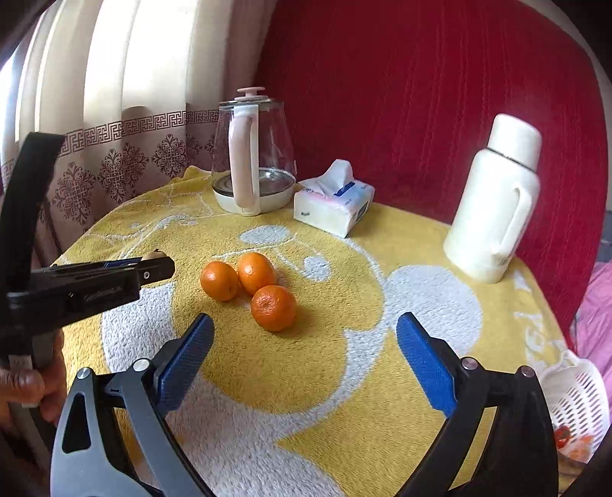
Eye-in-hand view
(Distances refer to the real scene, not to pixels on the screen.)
Calculate the distance from the spot at pixel column 246, row 158 to the spot at pixel column 282, row 63.

approx. 0.879 m

What's the depth of the spot at pixel column 165, row 91 in this frame?

approx. 0.511 m

between the spot at pixel column 246, row 158 and the spot at pixel column 442, row 357 which is further from camera

the spot at pixel column 246, row 158

